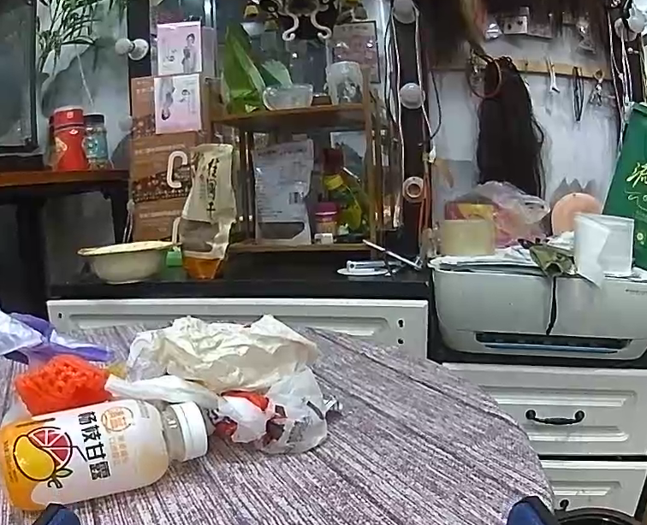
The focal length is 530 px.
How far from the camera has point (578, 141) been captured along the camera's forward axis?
45.97 inches

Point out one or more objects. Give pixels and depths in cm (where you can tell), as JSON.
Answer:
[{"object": "orange net", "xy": [61, 380]}, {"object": "white plastic bag", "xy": [283, 415], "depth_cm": 36.9}, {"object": "orange-and-white drink bottle", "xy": [95, 454], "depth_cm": 28.3}]

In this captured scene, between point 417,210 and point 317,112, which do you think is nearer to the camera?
point 317,112

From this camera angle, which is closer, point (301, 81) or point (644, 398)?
point (644, 398)

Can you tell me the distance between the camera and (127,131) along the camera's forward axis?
130.3 cm

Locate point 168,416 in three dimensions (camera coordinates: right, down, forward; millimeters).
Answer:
(-104, 102, 331)

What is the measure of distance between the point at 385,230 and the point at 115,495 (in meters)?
0.959

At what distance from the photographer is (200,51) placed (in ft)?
4.030

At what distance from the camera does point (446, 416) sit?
16.86 inches

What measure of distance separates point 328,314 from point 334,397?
0.418 meters

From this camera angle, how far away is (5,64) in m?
1.168

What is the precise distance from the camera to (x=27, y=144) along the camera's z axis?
1.132 m

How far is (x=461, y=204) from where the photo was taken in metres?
1.039

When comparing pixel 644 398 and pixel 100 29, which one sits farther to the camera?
pixel 100 29

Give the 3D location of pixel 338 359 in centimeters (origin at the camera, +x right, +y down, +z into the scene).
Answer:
(1.7, 11.0, 59.4)

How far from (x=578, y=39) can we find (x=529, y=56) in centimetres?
14.5

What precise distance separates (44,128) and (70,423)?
45.57 inches

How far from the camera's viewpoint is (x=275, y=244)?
44.25 inches
